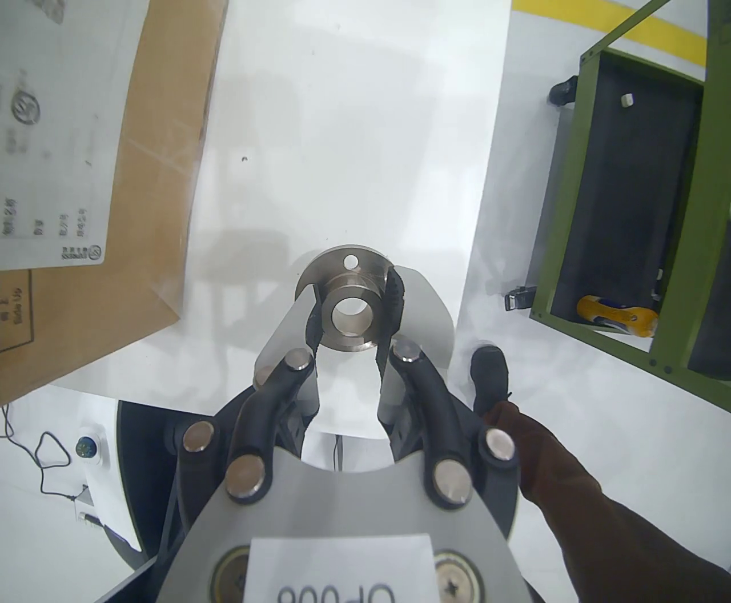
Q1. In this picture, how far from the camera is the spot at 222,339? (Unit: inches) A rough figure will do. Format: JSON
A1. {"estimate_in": 8}

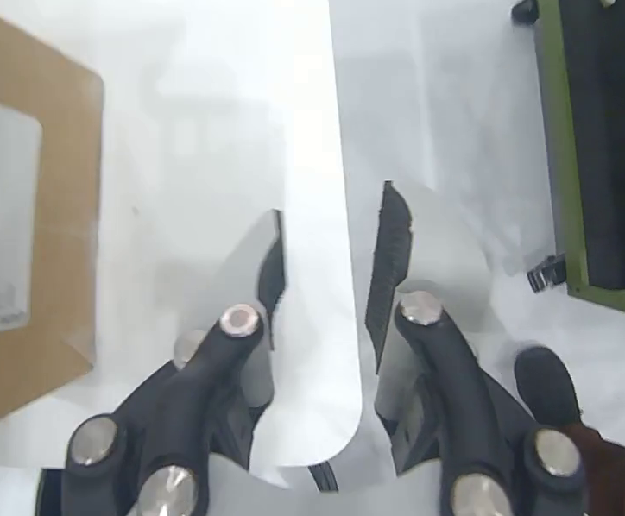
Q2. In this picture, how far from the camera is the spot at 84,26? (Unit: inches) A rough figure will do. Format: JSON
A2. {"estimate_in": 13}

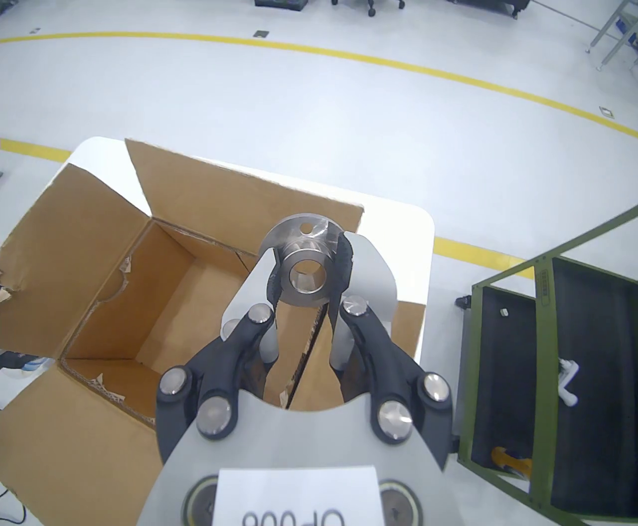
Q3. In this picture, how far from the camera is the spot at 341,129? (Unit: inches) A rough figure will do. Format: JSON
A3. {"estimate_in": 59}

